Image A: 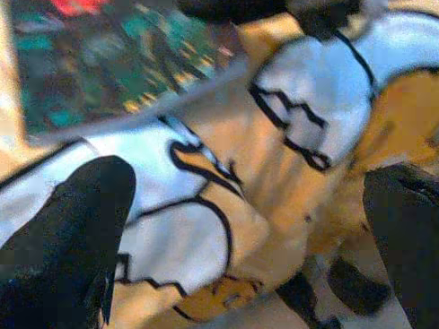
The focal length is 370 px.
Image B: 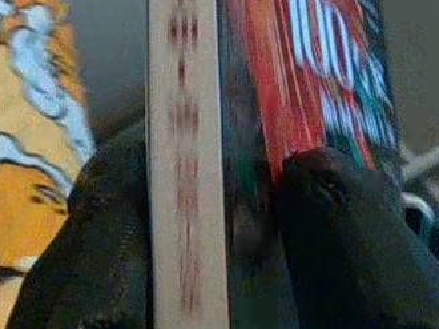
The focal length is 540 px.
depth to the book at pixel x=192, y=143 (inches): 2.8
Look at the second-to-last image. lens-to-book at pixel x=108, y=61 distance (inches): 9.2
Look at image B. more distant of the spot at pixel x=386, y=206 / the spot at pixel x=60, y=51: spot at pixel x=60, y=51
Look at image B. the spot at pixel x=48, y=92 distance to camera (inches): 25.6
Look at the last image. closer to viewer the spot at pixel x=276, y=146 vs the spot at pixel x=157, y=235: spot at pixel x=157, y=235
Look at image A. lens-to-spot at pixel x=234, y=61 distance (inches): 8.5
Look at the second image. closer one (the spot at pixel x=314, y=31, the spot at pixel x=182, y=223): spot at pixel x=182, y=223
